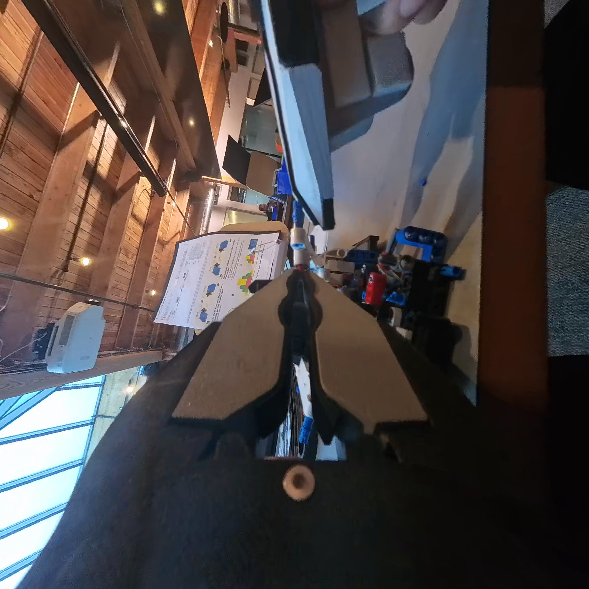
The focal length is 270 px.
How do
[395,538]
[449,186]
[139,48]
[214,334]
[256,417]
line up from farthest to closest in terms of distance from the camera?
[139,48] → [449,186] → [214,334] → [256,417] → [395,538]

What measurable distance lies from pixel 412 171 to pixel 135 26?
556.7cm

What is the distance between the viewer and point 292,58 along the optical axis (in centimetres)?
9.9

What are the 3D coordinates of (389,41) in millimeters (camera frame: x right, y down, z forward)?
(39, -104, 110)

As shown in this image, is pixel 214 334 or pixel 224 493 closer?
pixel 224 493

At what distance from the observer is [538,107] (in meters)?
0.117

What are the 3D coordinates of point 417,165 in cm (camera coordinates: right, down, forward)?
(8.2, -8.5, 17.5)

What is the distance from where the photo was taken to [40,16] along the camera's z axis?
2453 millimetres

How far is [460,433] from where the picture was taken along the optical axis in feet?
0.197

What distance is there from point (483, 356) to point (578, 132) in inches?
8.39

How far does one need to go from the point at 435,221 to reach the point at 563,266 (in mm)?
811

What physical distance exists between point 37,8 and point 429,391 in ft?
13.435

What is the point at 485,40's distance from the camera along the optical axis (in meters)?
0.128

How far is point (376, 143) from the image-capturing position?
269 mm

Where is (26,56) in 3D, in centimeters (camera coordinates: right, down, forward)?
(-268.6, -238.6, 278.3)

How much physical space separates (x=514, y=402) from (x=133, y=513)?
0.388ft

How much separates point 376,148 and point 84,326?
141.18 inches

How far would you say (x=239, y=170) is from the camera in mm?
2051

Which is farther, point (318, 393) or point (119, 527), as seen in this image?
point (318, 393)

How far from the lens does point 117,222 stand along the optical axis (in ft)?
14.659

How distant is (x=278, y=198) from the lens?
7.369ft

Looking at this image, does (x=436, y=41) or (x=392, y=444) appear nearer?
(x=392, y=444)

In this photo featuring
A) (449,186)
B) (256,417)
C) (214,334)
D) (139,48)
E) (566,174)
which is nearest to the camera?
(256,417)
